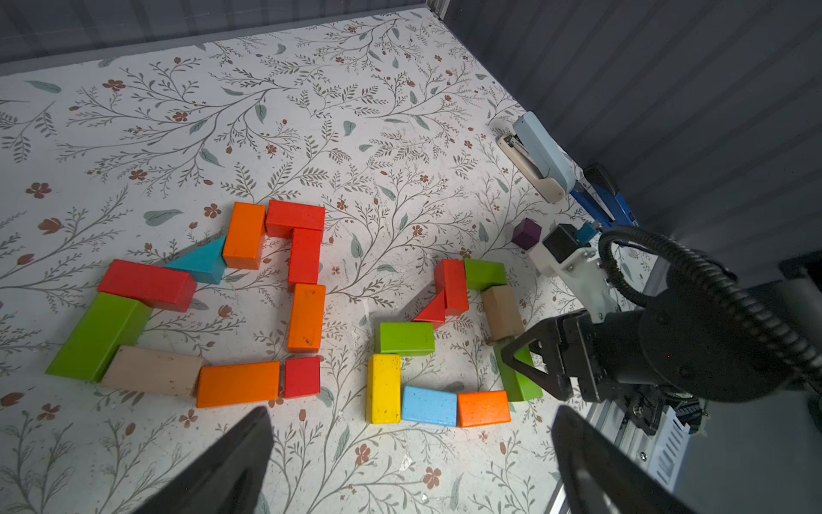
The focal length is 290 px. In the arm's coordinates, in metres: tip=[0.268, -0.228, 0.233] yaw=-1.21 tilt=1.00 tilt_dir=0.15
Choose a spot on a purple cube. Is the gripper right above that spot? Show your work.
Purple cube: at (525, 234)
Where the gripper would land: (340, 423)
Gap right in the image ≈ 0.241 m
Gap up in the image ≈ 0.230 m
Image right, in the arm's axes = (cos(yaw), sin(yaw)) = (cos(-1.21), sin(-1.21)) = (0.353, -0.936)
Image up, in the arm's axes = (-sin(yaw), cos(yaw)) = (0.936, 0.353)
Move = gap right · image right + gap up · image up = 0.241 · (0.353, -0.936) + 0.230 · (0.936, 0.353) = (0.300, -0.144) m
New position = tip + move = (0.268, -0.228) + (0.300, -0.144) = (0.568, -0.372) m
Distance to move = √(0.300² + (-0.144)²) = 0.333 m
Lined up (within 0.02 m)? 0.333 ≥ 0.02, so no
